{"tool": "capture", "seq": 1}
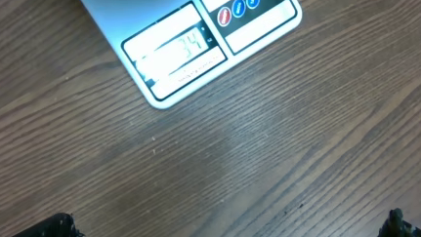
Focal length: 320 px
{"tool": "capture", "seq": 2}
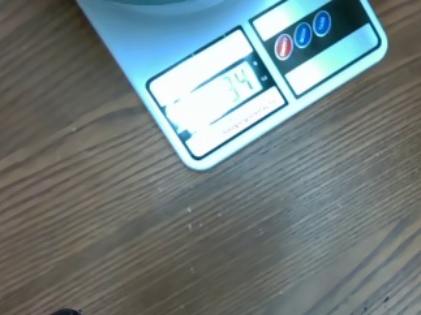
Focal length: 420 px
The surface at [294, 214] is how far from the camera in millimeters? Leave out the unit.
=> 272
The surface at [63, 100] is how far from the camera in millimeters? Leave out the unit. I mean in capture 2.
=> 290
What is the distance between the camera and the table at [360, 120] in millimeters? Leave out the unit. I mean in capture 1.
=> 285
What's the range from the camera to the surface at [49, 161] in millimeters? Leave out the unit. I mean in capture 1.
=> 271
